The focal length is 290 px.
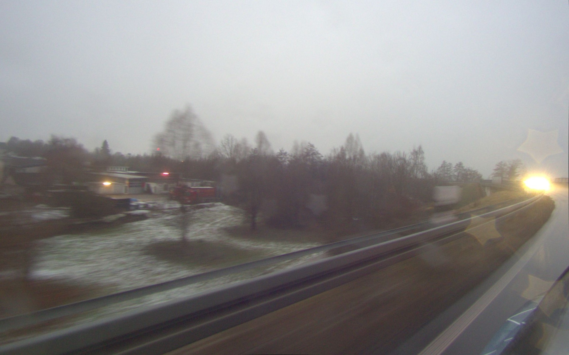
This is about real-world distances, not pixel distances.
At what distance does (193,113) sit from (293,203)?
25649mm

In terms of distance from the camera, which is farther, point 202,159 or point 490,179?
point 490,179

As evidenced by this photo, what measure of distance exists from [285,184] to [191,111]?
26182mm

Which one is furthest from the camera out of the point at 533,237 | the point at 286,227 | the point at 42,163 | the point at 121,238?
the point at 286,227

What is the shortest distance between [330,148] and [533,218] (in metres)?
53.7

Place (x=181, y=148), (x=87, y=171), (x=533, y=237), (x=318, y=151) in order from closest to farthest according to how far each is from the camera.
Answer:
(x=533, y=237) → (x=181, y=148) → (x=87, y=171) → (x=318, y=151)

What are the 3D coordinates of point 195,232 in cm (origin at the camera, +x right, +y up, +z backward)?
(-1249, -825, -4319)

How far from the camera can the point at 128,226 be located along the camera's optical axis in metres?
43.2

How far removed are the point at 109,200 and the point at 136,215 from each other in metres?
4.70

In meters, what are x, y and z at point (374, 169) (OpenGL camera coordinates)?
(17.79, 0.93, -55.97)

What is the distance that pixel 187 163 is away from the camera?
32.0m

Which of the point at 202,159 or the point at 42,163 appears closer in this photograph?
the point at 42,163

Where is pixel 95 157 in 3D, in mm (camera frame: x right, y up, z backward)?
(-26759, 2324, -42482)

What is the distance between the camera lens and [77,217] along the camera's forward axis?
1512 inches

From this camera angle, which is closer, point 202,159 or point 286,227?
point 202,159

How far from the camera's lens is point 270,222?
166 ft

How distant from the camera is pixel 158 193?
32226 millimetres

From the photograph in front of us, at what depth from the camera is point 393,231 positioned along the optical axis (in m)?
18.3

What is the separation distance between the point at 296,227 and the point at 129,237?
25028mm

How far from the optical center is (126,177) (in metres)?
74.2

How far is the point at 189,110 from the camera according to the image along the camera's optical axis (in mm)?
34212

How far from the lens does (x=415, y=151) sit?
54971 mm

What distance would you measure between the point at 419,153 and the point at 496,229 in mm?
48750
